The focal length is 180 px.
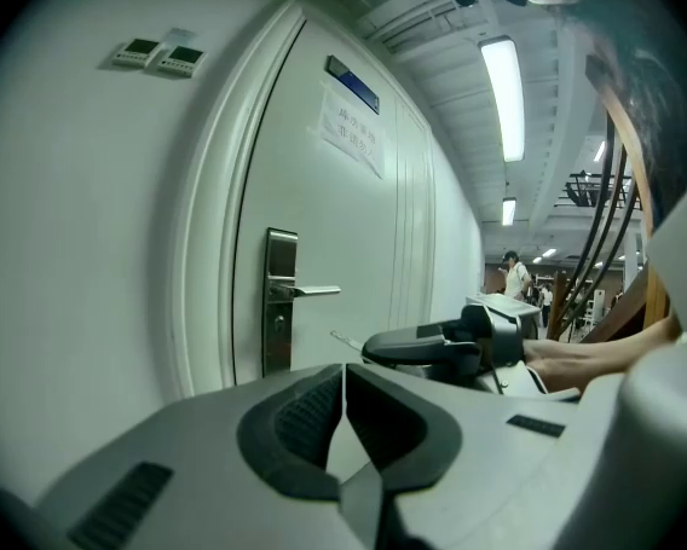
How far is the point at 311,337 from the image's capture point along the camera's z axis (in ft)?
1.47

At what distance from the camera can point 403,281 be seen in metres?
0.78

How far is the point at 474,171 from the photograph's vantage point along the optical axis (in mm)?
1966

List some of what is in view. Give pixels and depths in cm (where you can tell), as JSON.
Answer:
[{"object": "person", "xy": [518, 273]}, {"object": "paper notice", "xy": [350, 127], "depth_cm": 50.3}, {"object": "lock plate", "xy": [277, 302], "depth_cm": 37.2}]

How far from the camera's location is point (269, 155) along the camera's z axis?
0.34m

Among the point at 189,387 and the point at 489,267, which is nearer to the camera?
the point at 189,387

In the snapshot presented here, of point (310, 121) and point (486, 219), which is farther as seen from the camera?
point (486, 219)

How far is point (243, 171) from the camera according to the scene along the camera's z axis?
310 millimetres

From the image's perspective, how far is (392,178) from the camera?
0.69m

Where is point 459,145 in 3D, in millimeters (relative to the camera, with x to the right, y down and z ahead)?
(1293, -1456, 1597)

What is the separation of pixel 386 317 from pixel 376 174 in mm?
543

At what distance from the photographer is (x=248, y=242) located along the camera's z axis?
0.33 m

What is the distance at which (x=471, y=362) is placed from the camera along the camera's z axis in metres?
0.14

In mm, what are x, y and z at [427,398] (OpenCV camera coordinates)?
(35, 51, 63)

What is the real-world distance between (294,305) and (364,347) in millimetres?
269

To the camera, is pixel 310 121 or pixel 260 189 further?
pixel 310 121

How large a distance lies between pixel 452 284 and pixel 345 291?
142.2 cm

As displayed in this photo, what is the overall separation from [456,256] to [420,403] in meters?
1.86
